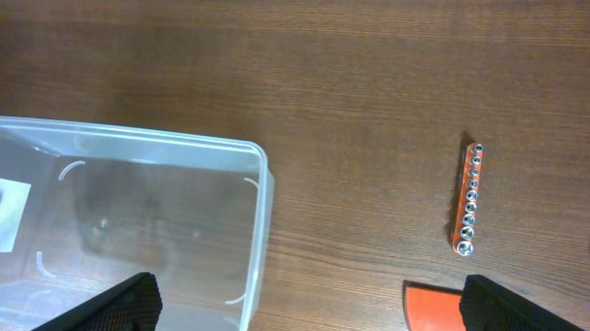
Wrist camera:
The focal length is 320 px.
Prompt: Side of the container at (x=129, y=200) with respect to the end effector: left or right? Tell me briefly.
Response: Should be left.

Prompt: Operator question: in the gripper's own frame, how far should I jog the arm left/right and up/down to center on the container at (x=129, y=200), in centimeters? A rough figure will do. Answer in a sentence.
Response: Move the gripper 23 centimetres to the left and 13 centimetres down.

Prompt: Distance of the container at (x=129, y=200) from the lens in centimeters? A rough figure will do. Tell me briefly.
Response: Around 40 centimetres.

